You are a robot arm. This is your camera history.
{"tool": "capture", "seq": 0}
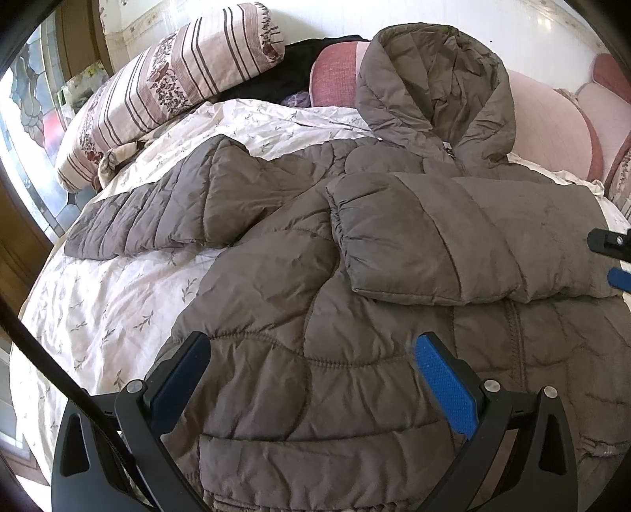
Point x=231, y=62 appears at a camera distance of thirty-seven centimetres.
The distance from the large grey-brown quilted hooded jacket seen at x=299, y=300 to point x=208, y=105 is fifty-four centimetres.
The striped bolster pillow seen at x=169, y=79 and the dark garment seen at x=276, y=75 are twenty-five centimetres apart.
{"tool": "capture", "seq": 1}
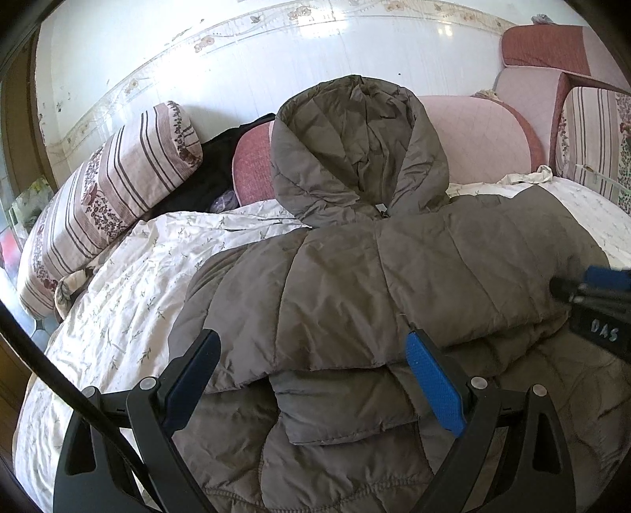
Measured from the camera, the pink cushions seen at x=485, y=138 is thirty-nine centimetres away.
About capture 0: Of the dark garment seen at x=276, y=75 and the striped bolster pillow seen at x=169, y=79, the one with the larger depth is the dark garment.
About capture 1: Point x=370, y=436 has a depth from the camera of eleven centimetres.
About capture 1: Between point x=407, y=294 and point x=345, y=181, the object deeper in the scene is point x=345, y=181.
